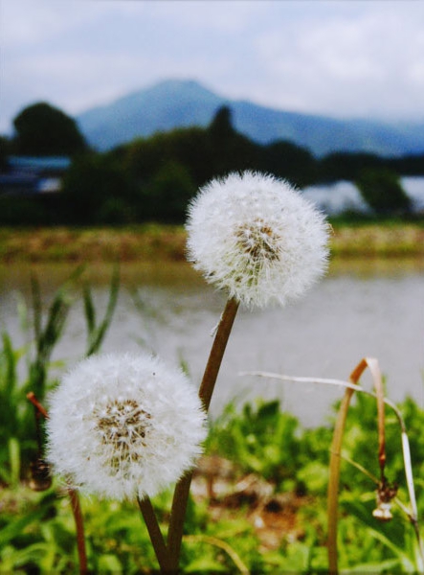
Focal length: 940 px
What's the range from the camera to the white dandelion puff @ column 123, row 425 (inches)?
10.8 inches.
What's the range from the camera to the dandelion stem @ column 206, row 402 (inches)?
11.0 inches.
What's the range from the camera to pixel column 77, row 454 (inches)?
10.8 inches.
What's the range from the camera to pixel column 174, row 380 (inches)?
10.9 inches.
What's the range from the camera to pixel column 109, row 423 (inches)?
10.8 inches.
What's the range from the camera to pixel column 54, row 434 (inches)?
11.0 inches.
